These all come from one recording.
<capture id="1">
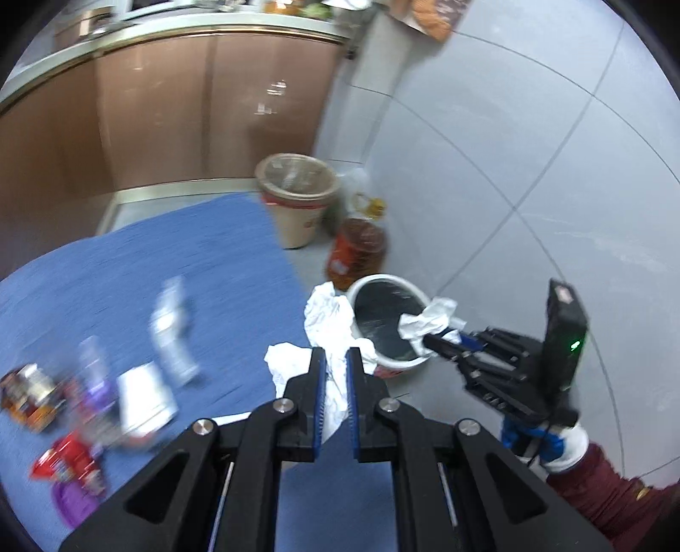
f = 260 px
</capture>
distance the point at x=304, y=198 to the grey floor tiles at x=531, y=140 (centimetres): 65.1
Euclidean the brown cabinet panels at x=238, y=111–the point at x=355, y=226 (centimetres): 65.4
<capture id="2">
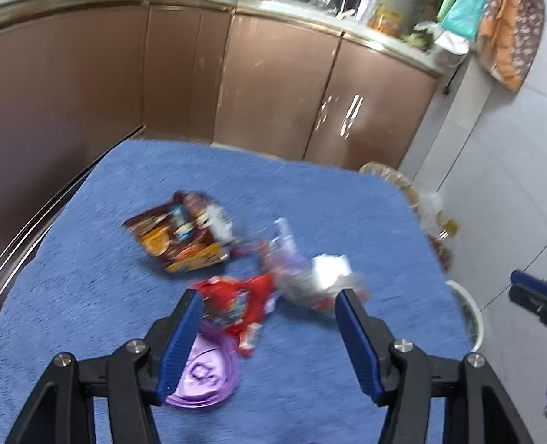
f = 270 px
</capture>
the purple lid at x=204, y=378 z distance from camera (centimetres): 20.1
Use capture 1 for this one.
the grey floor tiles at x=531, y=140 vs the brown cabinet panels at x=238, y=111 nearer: grey floor tiles
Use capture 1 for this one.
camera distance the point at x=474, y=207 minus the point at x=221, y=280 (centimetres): 11.6
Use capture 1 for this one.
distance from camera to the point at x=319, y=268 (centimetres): 95.8
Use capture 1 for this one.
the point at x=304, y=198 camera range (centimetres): 78.3
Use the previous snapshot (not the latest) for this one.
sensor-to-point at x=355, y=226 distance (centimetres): 79.2
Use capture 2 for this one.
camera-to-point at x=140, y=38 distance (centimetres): 42.6
